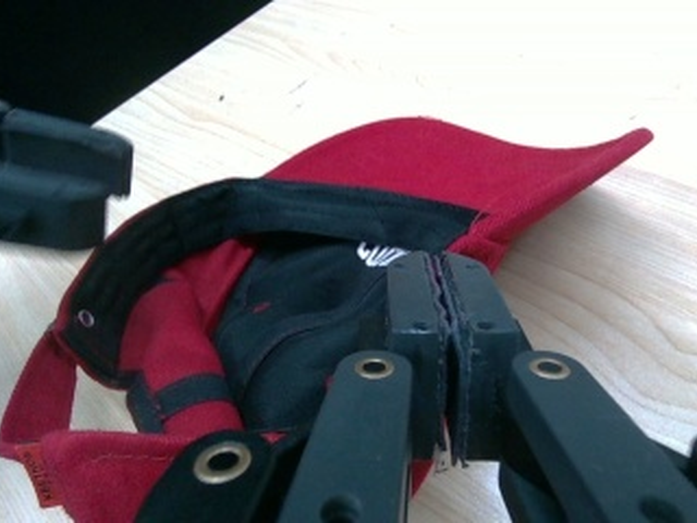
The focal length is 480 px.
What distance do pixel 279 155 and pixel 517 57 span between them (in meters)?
0.177

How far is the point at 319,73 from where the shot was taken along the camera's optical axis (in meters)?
0.377

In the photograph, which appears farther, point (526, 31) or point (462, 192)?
point (526, 31)

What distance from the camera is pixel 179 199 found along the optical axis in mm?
239

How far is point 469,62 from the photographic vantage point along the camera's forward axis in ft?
1.084

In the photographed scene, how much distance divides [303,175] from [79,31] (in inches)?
17.26

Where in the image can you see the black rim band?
[290,212]

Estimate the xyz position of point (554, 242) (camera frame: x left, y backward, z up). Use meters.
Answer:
(-0.099, -0.220, 0.009)

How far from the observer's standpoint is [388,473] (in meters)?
0.052

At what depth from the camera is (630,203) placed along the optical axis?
221 millimetres

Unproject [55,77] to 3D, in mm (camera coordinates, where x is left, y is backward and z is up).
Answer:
(324, -555, 205)

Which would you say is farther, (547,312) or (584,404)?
(547,312)

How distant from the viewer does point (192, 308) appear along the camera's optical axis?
0.220 metres

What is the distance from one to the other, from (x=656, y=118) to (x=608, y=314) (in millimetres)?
133

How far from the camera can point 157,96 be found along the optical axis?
1.399 feet

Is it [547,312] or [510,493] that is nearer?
[510,493]

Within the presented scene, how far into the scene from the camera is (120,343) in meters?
0.199

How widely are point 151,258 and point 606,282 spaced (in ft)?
0.681
